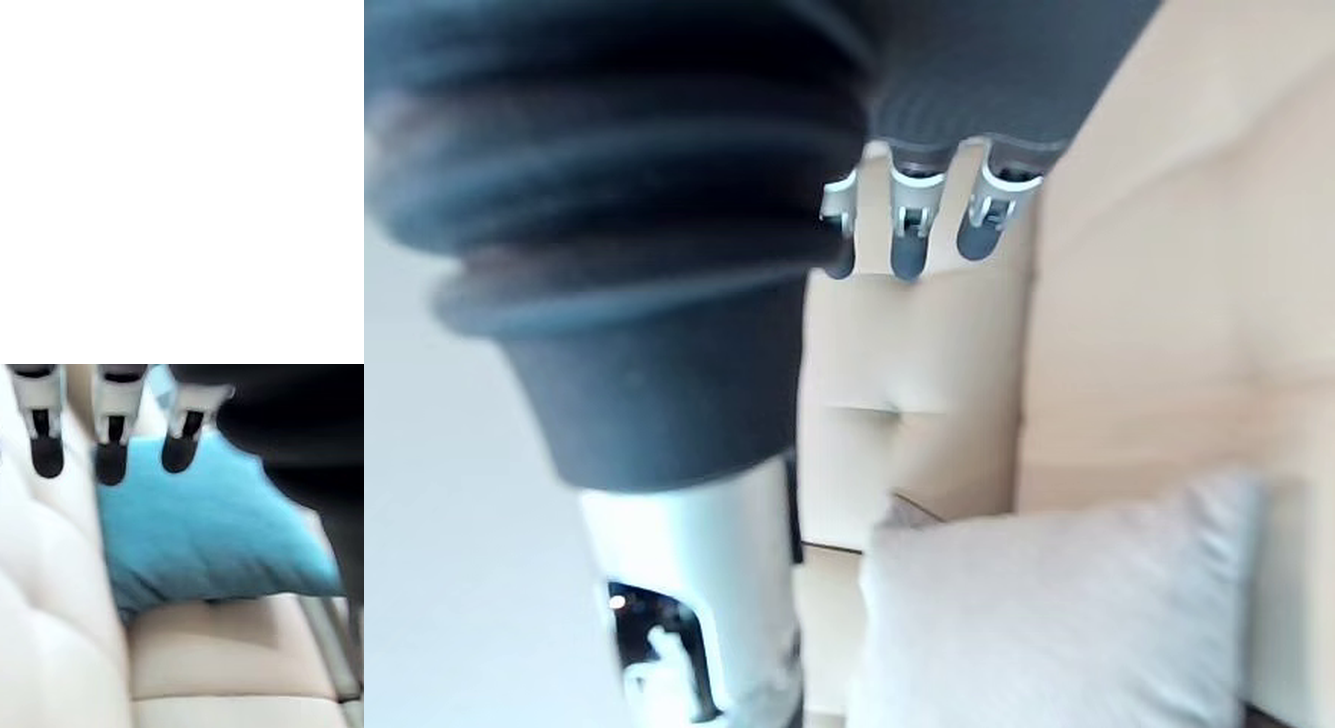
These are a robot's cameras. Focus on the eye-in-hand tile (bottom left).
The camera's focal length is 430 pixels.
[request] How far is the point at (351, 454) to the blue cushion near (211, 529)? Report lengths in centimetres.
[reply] 63.2 cm
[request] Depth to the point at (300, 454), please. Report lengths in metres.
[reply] 0.088 m
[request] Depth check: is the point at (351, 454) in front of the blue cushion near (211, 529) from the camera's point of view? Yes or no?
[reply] Yes
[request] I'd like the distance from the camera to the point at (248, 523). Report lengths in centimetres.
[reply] 73.4 cm
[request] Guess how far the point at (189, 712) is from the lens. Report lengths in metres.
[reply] 0.653 m
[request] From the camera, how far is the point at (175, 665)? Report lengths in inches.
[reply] 27.0 in
